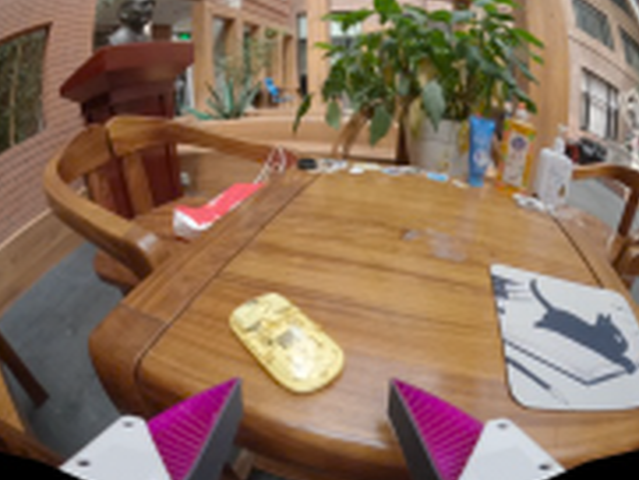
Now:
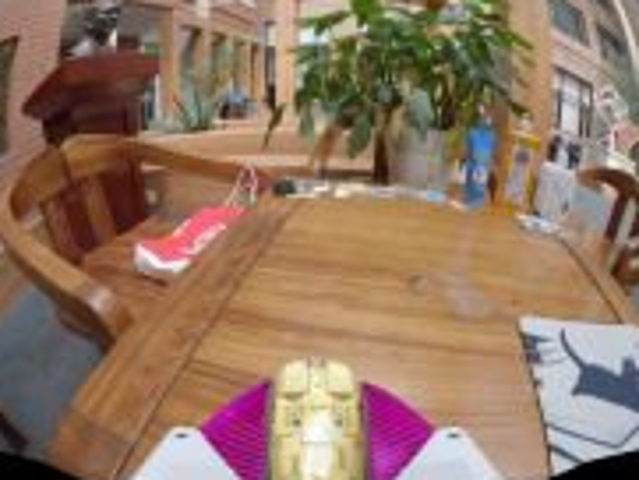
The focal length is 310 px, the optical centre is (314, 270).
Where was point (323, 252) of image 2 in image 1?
[333, 210]
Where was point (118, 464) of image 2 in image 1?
[153, 337]
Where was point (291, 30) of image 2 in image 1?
[322, 22]
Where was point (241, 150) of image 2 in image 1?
[272, 135]
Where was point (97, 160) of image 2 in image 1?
[138, 138]
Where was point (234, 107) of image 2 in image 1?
[267, 96]
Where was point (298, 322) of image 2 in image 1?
[306, 252]
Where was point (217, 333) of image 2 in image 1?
[243, 256]
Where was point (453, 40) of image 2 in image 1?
[469, 37]
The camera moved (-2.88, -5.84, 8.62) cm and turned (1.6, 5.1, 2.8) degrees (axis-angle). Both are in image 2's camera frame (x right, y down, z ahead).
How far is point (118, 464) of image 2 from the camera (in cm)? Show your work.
Same point in image 1: (153, 337)
Lens distortion: too large to triangulate
Depth by eye: about 14.7 cm
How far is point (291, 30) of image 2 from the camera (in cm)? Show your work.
Same point in image 1: (322, 22)
Lens distortion: too large to triangulate
Depth by eye: about 360.6 cm
